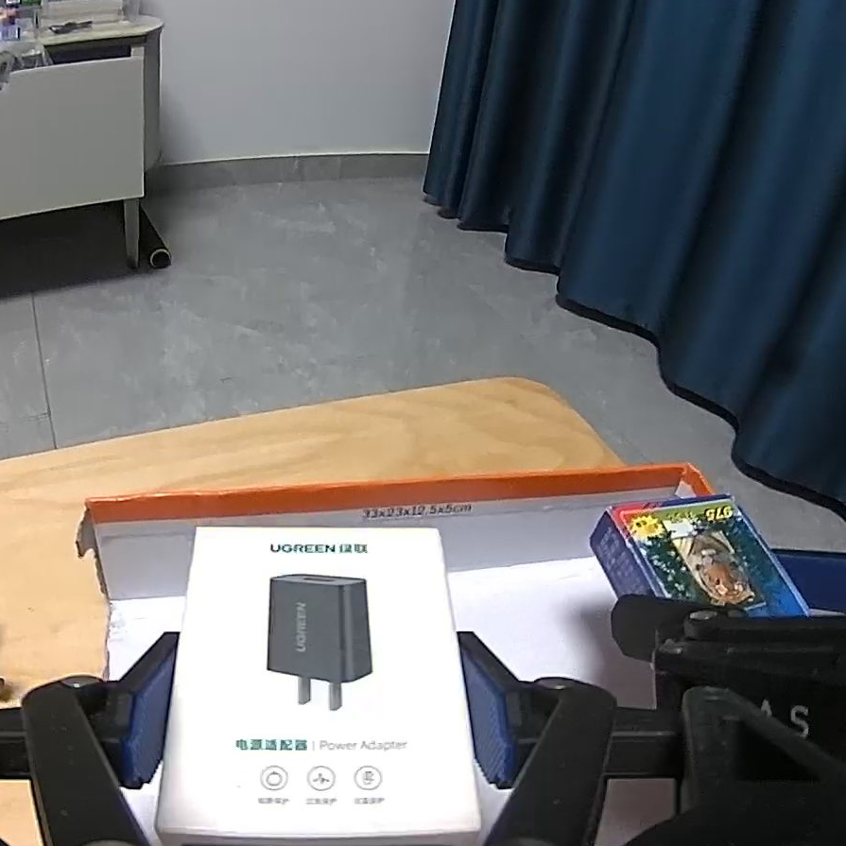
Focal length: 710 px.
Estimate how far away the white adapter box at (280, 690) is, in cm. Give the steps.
Physical size: about 5.4 cm
Edge pixels: (173, 687), (465, 697)
Size in the image = sqrt((465 - 173)^2 + (697 - 687)^2) = 292 px
Distance from the camera = focal length * physical size / size in the image = 710 * 5.4 / 292 = 13.1 cm
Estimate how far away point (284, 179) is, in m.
1.56
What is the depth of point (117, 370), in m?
0.98
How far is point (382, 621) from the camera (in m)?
0.14
